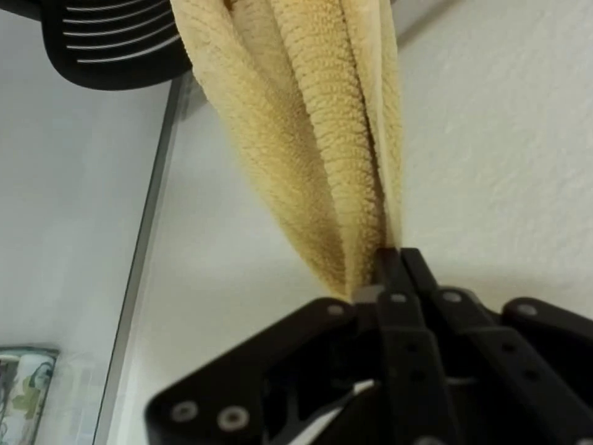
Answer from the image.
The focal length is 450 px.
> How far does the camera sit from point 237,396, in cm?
9.0 centimeters.
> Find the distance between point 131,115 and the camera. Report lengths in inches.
47.7 inches.
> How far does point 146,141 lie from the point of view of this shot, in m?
1.142 meters.
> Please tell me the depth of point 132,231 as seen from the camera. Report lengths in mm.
1022 millimeters.
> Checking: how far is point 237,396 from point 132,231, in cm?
99.6 centimeters.
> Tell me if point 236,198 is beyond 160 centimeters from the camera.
No.
